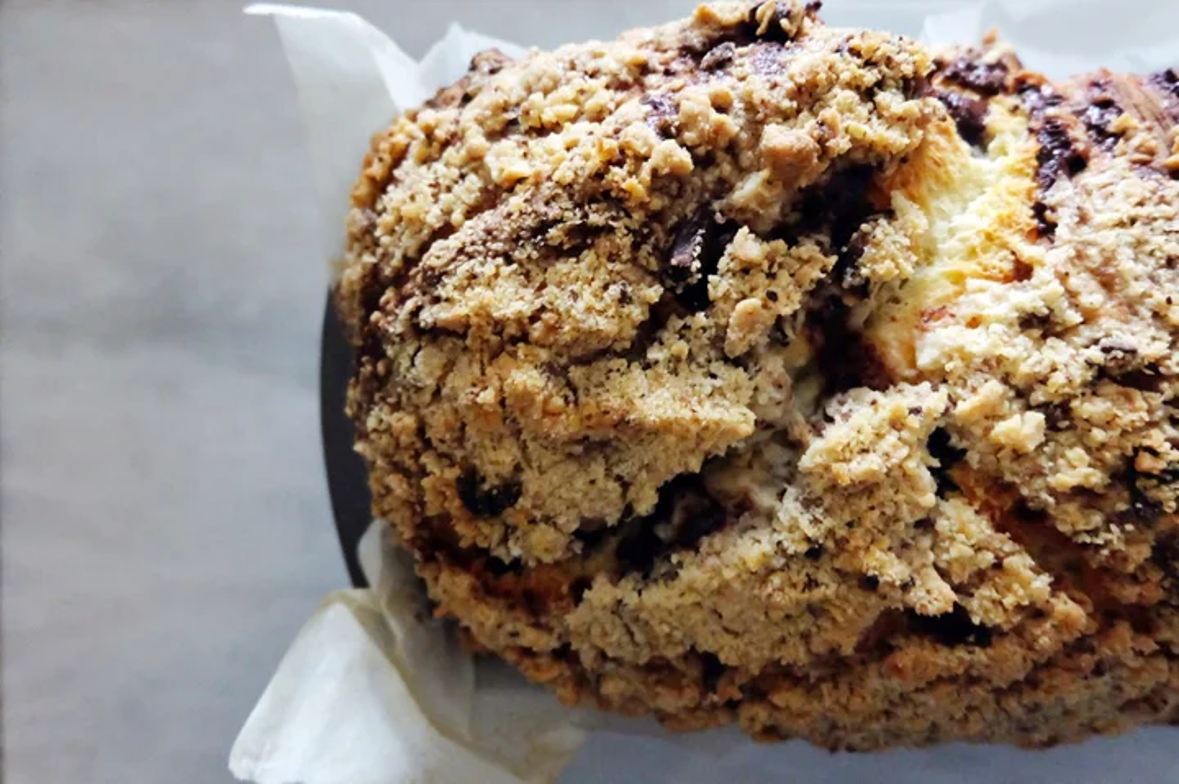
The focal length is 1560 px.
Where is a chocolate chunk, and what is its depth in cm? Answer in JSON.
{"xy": [670, 524], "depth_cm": 24.8}
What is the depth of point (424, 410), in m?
0.247
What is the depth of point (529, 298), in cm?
23.6
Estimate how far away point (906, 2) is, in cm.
31.8
